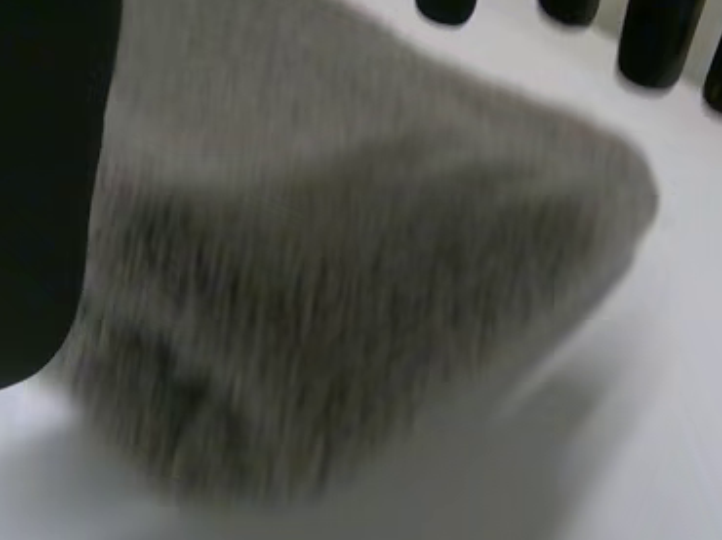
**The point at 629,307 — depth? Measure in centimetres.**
42.2 centimetres.

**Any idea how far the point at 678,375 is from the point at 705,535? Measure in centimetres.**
9.1 centimetres.

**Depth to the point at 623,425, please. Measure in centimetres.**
36.2 centimetres.

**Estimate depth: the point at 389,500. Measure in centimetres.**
30.8 centimetres.

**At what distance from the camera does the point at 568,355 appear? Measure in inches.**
15.2 inches.

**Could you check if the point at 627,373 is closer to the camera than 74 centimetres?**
Yes.

